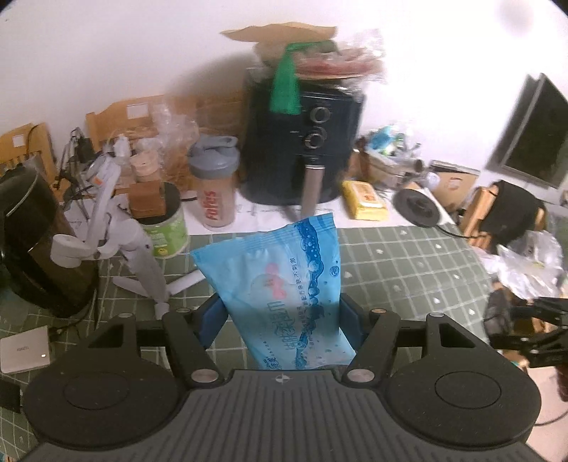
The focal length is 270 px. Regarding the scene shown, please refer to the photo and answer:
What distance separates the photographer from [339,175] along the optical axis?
1.939 feet

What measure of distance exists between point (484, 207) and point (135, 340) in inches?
34.12

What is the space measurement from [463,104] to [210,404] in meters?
1.20

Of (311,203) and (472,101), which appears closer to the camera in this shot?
(311,203)

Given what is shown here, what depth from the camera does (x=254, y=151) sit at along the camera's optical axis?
20.55 inches

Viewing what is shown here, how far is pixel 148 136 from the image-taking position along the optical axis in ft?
2.06

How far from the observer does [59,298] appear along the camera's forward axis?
33.1 centimetres

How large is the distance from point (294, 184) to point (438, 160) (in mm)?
853

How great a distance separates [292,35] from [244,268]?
0.41 metres

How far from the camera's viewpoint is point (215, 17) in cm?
53.5

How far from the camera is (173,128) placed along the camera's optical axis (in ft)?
2.01

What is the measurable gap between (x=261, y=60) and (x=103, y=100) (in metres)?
0.61

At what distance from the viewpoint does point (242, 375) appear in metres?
0.06

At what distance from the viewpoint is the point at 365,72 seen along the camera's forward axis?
1.197 ft

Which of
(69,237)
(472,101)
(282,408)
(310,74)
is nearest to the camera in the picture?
(282,408)

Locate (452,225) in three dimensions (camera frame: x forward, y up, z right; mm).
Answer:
(662, 33, 507)

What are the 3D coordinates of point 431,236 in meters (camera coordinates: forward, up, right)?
(0.624, 0.001, 0.402)

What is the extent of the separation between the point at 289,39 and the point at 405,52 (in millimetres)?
573

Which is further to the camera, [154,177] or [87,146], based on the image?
[87,146]

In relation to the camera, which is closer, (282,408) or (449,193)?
(282,408)

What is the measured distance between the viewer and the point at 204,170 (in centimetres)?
41.8

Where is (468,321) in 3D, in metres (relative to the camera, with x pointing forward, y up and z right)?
(0.461, -0.192, 0.421)

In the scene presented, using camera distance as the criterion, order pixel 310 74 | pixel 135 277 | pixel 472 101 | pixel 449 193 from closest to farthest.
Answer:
pixel 310 74, pixel 135 277, pixel 472 101, pixel 449 193
